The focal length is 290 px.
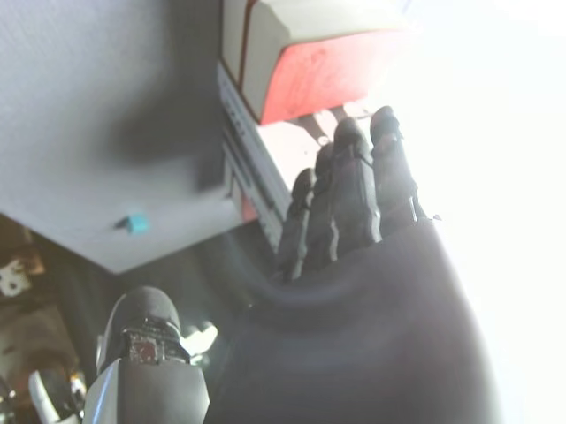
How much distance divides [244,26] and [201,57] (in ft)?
0.294

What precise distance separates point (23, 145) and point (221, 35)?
25.0 centimetres

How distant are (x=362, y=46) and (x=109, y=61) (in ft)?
0.806

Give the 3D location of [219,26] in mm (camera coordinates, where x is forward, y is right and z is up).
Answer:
(308, -88, 212)

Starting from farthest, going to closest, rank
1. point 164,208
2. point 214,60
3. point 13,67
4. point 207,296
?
point 207,296 > point 164,208 > point 214,60 > point 13,67

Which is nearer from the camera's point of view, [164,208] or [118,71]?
[118,71]

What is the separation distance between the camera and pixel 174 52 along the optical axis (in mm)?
309

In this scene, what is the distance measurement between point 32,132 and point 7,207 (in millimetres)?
150

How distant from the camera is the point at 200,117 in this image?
417 millimetres

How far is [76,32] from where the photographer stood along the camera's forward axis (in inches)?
9.60

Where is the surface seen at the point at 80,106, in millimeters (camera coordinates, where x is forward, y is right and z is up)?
(309, -238, 128)

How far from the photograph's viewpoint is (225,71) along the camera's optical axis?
338 mm

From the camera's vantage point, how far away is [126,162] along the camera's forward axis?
42.6 centimetres

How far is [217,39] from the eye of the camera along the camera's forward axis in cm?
32.2

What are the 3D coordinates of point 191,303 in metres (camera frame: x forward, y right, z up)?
(0.893, -0.341, -0.239)

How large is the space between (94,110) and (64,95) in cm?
3.5

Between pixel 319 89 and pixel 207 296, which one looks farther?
pixel 207 296

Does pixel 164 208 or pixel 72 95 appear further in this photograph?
pixel 164 208

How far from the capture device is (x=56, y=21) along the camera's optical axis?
229 millimetres

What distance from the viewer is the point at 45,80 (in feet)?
0.874

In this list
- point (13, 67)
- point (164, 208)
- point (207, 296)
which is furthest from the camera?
point (207, 296)

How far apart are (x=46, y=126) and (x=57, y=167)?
7.6 centimetres

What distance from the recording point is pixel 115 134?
36.8 centimetres
